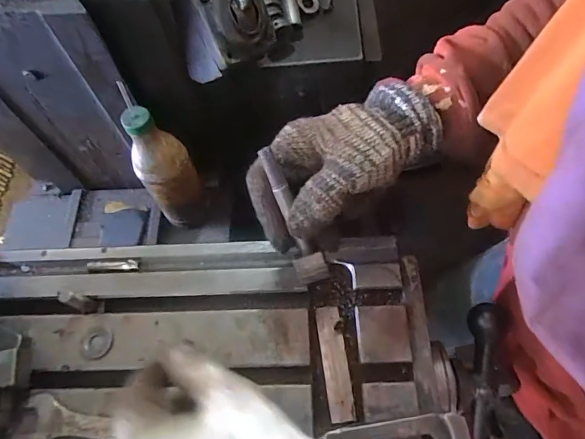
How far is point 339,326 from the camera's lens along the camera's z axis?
40.6cm

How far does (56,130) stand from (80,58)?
0.139m

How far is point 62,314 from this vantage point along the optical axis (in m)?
0.398

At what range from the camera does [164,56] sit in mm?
490

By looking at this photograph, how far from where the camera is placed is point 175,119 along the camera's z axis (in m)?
0.562

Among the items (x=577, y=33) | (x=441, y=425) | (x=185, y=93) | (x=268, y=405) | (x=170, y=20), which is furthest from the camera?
(x=185, y=93)

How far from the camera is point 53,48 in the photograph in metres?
0.428

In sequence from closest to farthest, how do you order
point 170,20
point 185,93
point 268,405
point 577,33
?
point 577,33, point 268,405, point 170,20, point 185,93

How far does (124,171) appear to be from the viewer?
2.041 ft

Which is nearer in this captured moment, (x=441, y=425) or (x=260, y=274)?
(x=441, y=425)

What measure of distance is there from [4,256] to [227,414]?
0.309m

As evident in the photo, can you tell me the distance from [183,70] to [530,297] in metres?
0.434

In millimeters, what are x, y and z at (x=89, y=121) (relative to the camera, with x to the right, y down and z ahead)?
(-247, -119, 529)

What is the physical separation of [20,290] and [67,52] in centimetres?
23.7

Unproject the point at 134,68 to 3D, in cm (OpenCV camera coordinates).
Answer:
(-17.8, -17.0, 48.9)

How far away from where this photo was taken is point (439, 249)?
0.839 metres

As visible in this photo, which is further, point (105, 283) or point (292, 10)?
point (292, 10)

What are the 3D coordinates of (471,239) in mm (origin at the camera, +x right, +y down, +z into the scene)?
(343, 38, 832)

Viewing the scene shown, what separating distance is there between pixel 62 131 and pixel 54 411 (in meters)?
0.340

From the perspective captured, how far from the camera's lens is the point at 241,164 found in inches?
25.69

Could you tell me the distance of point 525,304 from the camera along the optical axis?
24.5cm

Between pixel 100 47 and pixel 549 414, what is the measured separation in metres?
0.548

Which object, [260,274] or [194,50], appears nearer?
[260,274]
